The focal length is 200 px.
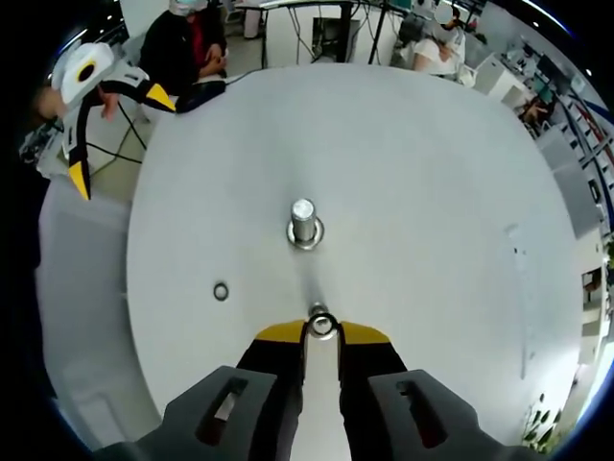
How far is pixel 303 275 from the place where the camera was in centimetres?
19.7

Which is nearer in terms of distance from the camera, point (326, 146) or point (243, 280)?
point (243, 280)

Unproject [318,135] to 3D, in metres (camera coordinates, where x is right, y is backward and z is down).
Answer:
(0.006, -0.255, -0.135)

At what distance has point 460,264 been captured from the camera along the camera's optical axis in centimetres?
20.3

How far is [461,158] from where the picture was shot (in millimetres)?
260

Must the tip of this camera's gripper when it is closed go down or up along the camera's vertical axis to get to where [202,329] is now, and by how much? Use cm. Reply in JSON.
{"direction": "down", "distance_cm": 3.8}

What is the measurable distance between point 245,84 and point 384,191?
1.081 feet

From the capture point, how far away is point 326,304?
188mm

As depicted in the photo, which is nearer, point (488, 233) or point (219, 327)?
point (219, 327)

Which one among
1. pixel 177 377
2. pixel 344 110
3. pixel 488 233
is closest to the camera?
pixel 177 377

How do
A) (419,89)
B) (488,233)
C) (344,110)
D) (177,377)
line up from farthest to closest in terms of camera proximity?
(419,89), (344,110), (488,233), (177,377)

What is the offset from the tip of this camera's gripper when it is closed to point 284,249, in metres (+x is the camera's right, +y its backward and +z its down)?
(-0.034, -0.079, -0.047)

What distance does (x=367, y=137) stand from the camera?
25.8 cm

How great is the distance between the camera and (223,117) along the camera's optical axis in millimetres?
267

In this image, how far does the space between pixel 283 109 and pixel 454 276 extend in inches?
13.11

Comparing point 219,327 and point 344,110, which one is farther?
point 344,110

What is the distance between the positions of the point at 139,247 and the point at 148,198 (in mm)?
74

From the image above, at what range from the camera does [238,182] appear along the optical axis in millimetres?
228

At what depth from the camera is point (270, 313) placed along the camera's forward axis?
184 mm

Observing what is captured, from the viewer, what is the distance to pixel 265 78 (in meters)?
0.306

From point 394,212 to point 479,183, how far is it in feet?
0.621

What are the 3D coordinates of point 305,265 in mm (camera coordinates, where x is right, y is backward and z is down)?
(-8, -200, 30)

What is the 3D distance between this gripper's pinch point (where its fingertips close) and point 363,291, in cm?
8.1

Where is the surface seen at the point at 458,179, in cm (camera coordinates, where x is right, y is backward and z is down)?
(21.9, -24.5, -8.4)

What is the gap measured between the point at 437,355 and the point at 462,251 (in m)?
0.132

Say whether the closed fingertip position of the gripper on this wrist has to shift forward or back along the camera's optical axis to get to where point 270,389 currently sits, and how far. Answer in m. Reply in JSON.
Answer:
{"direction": "back", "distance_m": 0.074}

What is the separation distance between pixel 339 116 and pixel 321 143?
6.8cm
